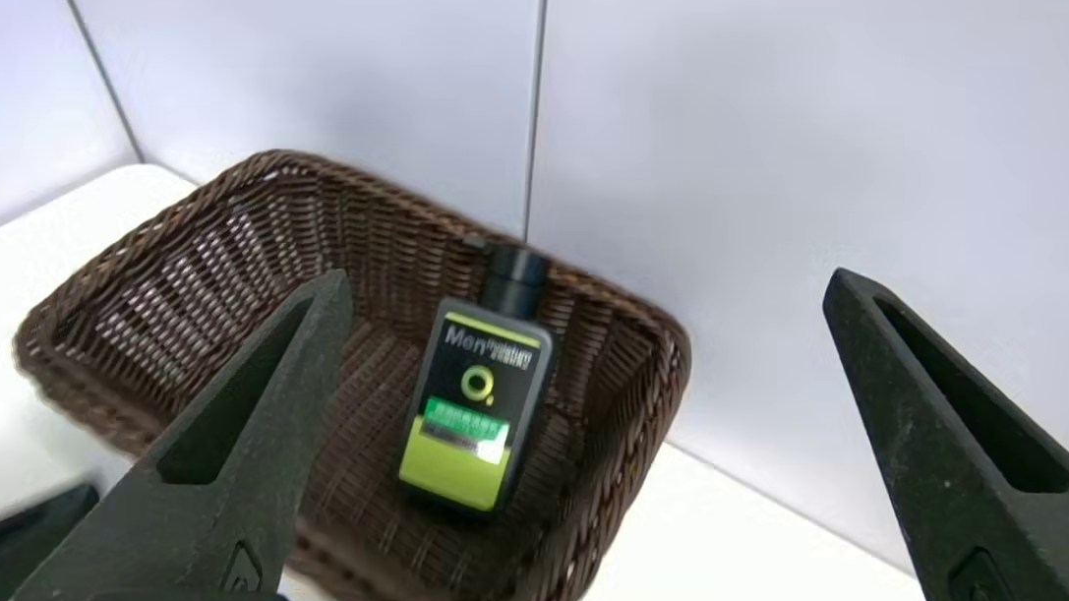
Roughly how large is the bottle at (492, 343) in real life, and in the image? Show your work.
Physical size ≈ 13.5 cm
Edges: (444, 503), (522, 248)
Size in pixels = √((522 - 444)² + (503 - 248)²) = 267 px
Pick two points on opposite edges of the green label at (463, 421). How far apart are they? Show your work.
Physical size ≈ 4.3 cm
Edges: (424, 408), (504, 435)
Size in pixels = √((504 - 424)² + (435 - 408)²) = 84 px
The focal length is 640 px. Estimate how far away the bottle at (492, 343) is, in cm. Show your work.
Depth = focal length · physical size / size in pixels = 640 · 13.5 / 267 = 32.4 cm
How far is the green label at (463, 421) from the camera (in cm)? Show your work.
Depth = focal length · physical size / size in pixels = 640 · 4.3 / 84 = 32.8 cm
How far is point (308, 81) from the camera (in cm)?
38.1
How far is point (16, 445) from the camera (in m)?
0.37
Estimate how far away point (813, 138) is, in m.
0.24
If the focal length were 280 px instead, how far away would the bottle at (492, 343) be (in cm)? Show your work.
Depth = focal length · physical size / size in pixels = 280 · 13.5 / 267 = 14.2 cm
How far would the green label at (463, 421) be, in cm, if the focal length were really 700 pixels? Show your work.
Depth = focal length · physical size / size in pixels = 700 · 4.3 / 84 = 35.8 cm
